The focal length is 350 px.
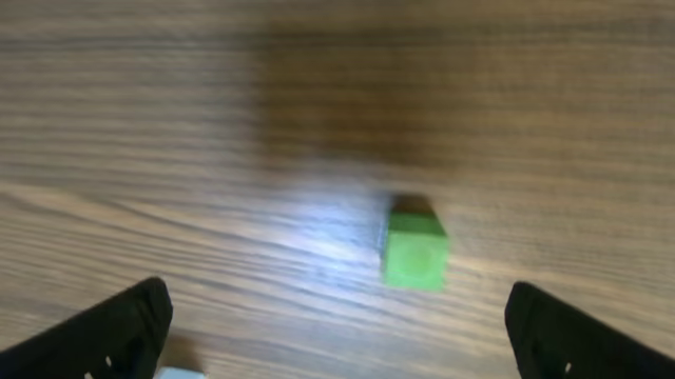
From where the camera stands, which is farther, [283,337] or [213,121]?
[283,337]

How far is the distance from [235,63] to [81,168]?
0.106 m

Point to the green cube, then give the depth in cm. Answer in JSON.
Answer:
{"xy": [415, 251], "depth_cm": 15.4}

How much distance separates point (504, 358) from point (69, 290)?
0.838ft

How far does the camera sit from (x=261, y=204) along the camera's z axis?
0.599ft

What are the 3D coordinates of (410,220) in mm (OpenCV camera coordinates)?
(36, 13, 167)

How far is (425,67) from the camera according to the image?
0.530ft

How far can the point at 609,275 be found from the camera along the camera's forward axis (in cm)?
17.4

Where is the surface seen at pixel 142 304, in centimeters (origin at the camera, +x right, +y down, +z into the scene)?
(-4.8, 2.8, 8.5)

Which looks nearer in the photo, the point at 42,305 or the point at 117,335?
the point at 117,335

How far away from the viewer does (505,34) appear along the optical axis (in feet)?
0.509

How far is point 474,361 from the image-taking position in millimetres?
191

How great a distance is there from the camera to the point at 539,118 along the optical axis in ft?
0.530

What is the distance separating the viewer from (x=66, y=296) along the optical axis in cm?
20.6

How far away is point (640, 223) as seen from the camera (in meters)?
0.167

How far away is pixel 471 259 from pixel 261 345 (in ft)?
0.422

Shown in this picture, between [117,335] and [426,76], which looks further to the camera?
[426,76]

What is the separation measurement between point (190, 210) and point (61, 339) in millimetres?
124
